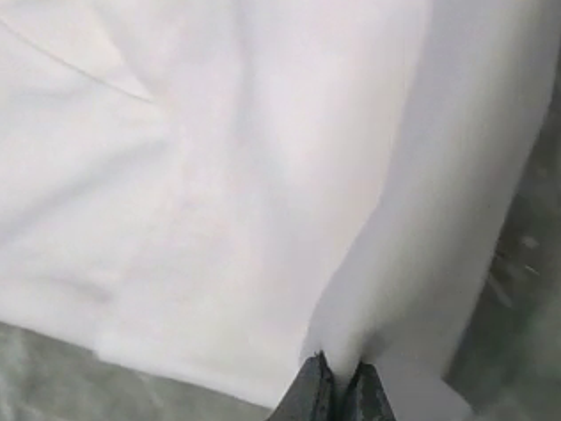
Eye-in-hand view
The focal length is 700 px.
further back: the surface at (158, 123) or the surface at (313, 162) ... surface at (158, 123)
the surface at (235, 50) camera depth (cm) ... 27.4
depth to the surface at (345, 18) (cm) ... 25.3
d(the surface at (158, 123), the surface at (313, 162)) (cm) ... 7.4
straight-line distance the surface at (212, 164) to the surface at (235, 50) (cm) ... 4.3
